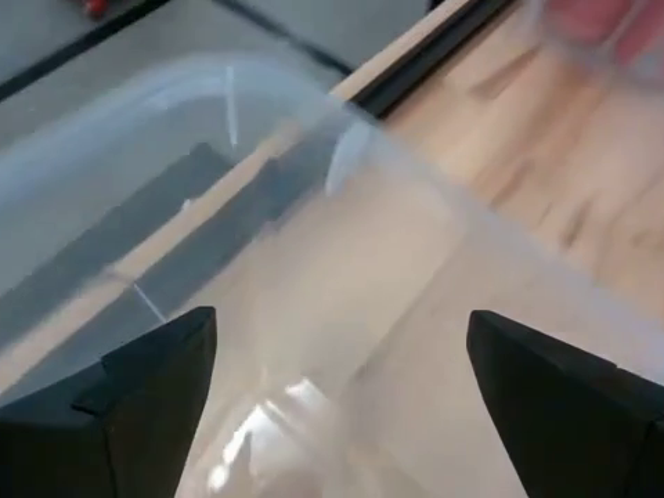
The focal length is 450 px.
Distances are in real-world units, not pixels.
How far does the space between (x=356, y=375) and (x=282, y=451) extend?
0.170ft

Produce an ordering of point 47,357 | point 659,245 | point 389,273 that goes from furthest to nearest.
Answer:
point 659,245 → point 389,273 → point 47,357

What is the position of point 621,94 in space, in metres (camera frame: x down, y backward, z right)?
(-0.121, -0.364, 0.226)

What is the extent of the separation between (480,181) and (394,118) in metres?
0.076

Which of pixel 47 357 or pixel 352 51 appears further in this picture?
pixel 352 51

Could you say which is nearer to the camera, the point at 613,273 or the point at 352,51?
the point at 613,273

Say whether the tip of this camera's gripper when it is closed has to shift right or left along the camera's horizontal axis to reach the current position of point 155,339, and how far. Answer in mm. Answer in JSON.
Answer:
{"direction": "left", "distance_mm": 37}

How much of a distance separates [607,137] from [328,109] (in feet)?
0.679

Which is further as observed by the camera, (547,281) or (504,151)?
(504,151)

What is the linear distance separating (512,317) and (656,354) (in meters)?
0.081

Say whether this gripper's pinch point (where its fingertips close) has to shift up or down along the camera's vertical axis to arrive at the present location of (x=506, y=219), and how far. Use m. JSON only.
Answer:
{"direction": "up", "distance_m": 0.039}

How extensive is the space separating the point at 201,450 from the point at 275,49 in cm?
160.4

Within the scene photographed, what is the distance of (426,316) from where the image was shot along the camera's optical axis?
252 millimetres

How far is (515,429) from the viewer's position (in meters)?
0.089

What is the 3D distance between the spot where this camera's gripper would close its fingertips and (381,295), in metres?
0.147

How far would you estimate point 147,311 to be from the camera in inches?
9.05

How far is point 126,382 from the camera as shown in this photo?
0.065 meters

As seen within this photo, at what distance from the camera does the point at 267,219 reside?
0.270 metres

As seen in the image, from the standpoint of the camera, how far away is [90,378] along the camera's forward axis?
6.6cm

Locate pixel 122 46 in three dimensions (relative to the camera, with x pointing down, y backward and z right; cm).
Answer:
(-70.6, -151.1, -73.1)

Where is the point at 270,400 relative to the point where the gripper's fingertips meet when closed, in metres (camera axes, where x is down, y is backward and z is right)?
(0.055, -0.110, -0.034)

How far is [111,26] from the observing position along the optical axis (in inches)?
61.30

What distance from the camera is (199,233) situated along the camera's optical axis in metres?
0.253

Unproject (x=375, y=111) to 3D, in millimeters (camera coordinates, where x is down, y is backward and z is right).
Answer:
(-95, -311, 29)

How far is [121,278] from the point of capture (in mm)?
230

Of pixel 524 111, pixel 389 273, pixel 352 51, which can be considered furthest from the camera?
pixel 352 51

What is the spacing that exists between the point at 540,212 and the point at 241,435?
22.8cm
